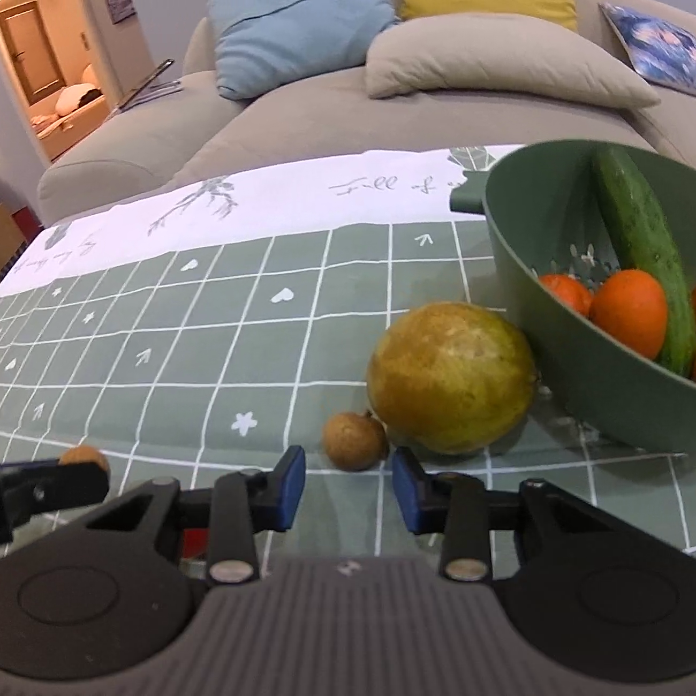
1. Taking the camera as the origin, where is the cucumber? Express it as x, y, z in centimeters along x right, y up, z backward.
[15.0, 8.1, -16.5]
